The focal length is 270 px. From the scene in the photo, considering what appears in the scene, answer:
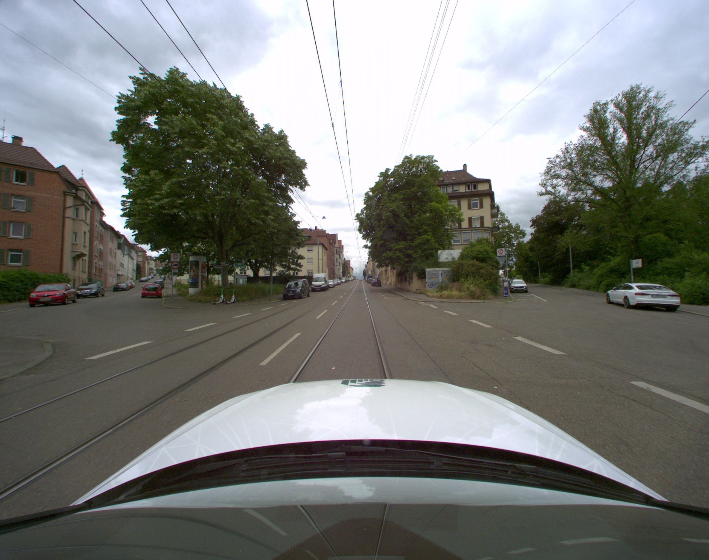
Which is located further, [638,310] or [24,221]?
[24,221]

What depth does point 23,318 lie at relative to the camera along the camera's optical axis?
12298 millimetres

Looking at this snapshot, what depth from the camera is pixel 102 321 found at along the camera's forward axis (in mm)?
11277

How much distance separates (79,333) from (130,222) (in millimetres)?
9840

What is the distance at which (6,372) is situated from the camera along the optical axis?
4.80 m

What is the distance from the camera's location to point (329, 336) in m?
7.35

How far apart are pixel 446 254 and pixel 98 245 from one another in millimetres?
56752

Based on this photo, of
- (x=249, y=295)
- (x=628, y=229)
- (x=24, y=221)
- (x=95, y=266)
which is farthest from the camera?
(x=95, y=266)

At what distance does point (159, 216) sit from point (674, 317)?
1045 inches

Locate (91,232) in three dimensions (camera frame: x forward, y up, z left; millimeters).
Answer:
(41409, 7121, 41782)

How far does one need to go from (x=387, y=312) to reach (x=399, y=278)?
92.1 ft

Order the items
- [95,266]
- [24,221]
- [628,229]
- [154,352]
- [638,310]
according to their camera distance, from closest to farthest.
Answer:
1. [154,352]
2. [638,310]
3. [628,229]
4. [24,221]
5. [95,266]

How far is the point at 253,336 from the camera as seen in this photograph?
7.43m

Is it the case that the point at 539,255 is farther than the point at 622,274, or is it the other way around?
the point at 539,255

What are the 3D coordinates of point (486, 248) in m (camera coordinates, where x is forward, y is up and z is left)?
(26.44, 2.96, -12.63)

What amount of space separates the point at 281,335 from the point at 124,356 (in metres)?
3.39

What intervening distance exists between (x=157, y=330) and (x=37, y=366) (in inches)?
139

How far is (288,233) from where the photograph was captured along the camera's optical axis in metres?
25.0

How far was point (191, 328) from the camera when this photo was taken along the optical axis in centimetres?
900

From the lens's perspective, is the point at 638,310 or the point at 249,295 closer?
the point at 638,310

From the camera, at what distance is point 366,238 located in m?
35.8

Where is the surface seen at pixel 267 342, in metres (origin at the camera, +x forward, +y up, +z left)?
(6.73, -1.61, 2.34)

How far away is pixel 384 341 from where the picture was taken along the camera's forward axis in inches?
260
